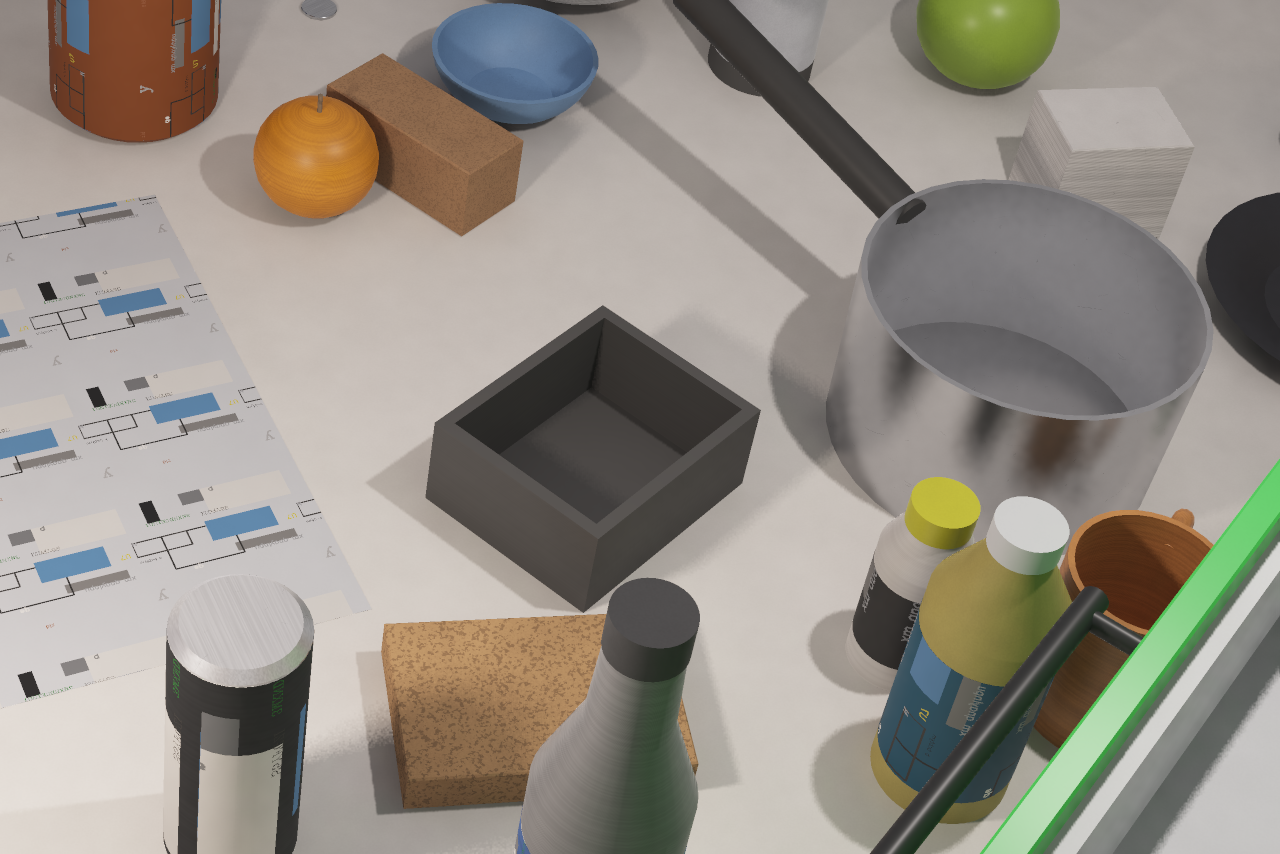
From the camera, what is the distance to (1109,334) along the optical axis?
1.225 meters

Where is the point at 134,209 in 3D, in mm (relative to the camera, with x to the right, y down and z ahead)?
(-258, -111, 1228)

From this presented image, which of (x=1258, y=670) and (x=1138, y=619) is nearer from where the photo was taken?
(x=1258, y=670)

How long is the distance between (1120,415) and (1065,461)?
33 millimetres

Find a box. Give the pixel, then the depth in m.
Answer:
[433, 144], 1.234 m

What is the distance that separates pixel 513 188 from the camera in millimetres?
1268

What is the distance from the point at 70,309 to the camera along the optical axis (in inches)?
46.03

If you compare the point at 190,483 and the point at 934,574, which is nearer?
the point at 934,574

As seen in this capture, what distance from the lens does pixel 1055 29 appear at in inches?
54.48

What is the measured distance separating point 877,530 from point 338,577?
0.846 ft

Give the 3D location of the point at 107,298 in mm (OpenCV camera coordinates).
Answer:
(-261, -63, 1179)

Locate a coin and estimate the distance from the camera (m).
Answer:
[319,9], 1.371 m

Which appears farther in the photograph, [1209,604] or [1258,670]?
[1258,670]

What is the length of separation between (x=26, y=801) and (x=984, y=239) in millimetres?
549

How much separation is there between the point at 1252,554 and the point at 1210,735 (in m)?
0.108

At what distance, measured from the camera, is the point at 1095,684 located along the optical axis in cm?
103.1

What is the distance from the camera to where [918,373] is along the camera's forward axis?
109.3 centimetres

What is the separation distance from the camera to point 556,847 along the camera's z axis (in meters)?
0.826

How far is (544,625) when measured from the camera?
104.4 cm
